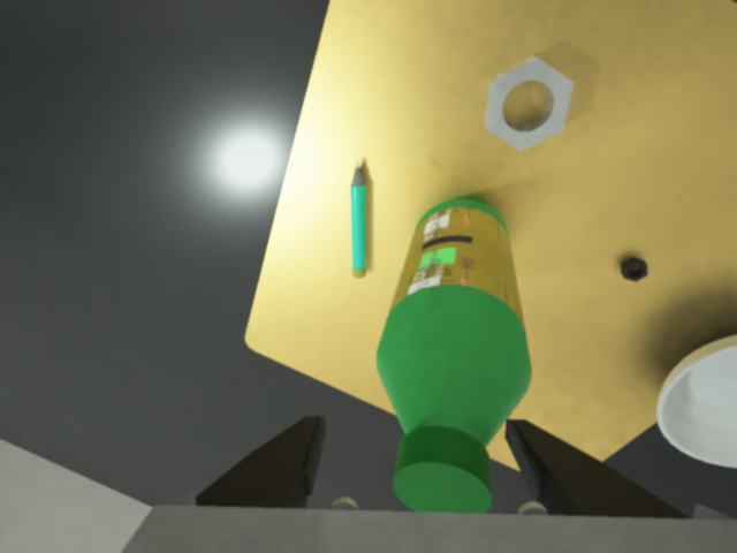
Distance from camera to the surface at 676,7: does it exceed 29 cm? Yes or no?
No.

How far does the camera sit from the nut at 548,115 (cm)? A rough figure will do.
~20 cm.

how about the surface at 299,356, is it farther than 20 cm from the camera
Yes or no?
Yes.

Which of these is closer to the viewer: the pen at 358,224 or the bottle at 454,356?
The bottle.

